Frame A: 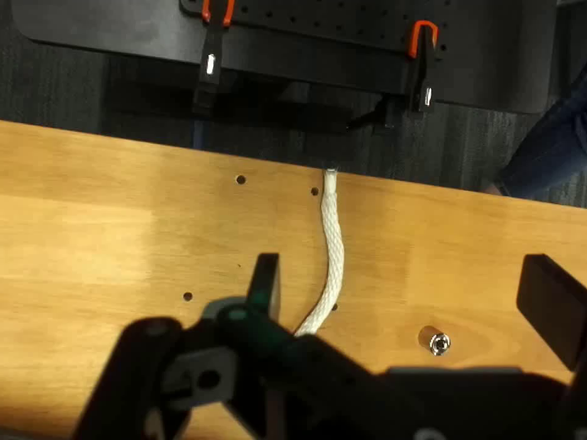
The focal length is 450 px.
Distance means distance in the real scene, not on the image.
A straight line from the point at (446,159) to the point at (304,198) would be 0.949 m long.
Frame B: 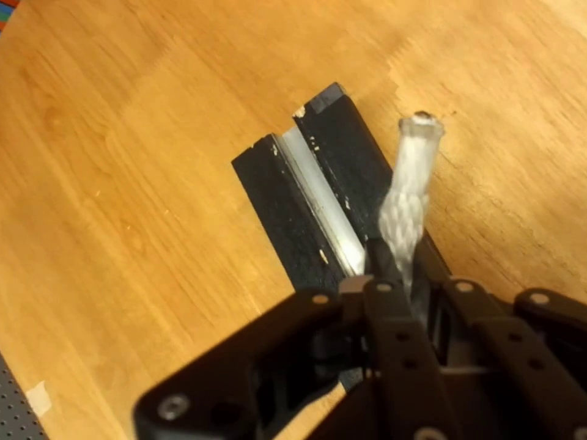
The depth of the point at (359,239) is 0.203 m.
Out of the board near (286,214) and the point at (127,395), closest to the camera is the board near (286,214).
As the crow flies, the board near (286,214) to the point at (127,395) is 0.221 m.
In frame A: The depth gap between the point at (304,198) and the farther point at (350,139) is 0.768 m.
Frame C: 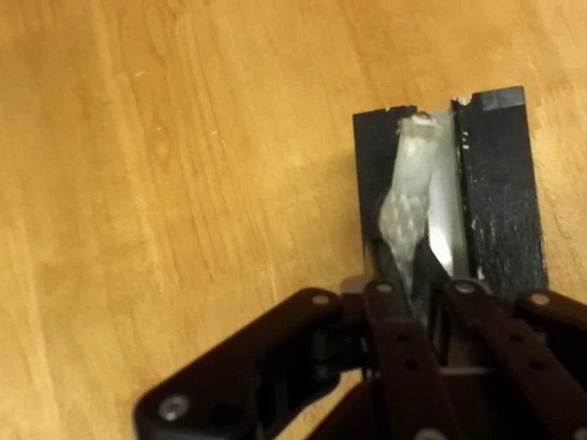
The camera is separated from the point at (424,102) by 0.242 m.
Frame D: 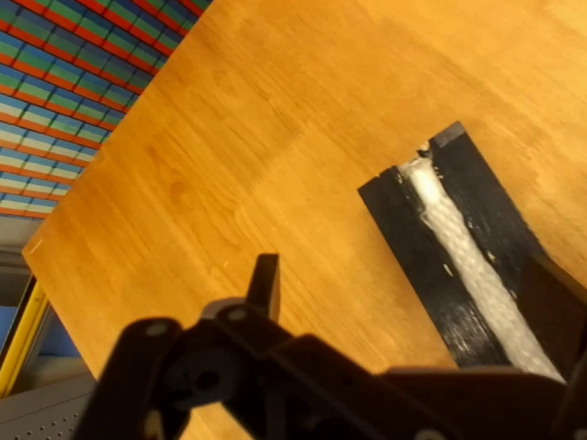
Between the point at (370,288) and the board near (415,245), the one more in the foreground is the board near (415,245).
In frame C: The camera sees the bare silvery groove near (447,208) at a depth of 0.176 m.
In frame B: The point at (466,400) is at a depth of 0.085 m.
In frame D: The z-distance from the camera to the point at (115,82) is 0.747 m.
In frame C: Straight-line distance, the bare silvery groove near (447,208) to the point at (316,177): 0.094 m.
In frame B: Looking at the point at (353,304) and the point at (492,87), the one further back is the point at (492,87).
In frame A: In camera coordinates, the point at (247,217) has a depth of 0.476 m.
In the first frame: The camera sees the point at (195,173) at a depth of 0.463 m.
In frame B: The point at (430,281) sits 0.137 m from the camera.
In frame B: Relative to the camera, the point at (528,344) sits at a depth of 0.093 m.
